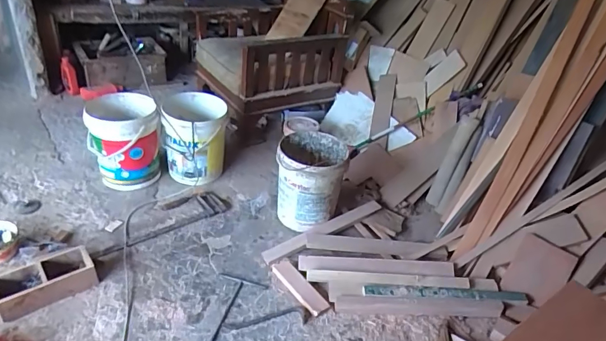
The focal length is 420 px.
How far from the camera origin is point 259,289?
5.233 feet

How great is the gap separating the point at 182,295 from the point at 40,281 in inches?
18.46

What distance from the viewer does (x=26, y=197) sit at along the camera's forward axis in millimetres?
1840

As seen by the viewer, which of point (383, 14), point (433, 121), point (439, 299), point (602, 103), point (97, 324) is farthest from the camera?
point (383, 14)

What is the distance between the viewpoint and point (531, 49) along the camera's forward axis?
1990 mm

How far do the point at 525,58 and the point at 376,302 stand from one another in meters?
1.364

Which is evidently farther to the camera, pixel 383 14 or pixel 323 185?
pixel 383 14

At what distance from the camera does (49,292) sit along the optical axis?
1.441 metres

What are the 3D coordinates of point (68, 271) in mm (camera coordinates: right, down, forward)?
(-822, 355, 1490)

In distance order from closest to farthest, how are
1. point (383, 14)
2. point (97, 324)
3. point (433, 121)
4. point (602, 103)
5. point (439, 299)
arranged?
point (97, 324)
point (439, 299)
point (602, 103)
point (433, 121)
point (383, 14)

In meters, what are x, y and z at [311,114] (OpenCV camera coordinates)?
(0.053, -0.354, 2.671)

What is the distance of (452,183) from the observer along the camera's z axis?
211.8cm

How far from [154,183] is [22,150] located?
69.4cm

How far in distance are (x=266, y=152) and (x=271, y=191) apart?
0.387 metres

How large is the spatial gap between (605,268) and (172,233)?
1.781 metres

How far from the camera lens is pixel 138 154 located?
6.190ft

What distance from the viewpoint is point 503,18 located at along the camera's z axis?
236.4 cm

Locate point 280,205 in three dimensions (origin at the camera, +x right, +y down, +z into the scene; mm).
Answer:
(-100, 157, 1891)

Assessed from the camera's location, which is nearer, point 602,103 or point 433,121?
point 602,103

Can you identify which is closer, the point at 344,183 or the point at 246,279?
the point at 246,279

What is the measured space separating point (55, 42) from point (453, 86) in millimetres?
2266

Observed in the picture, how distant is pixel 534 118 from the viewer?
185.5 centimetres

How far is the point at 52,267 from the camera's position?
1.485 metres
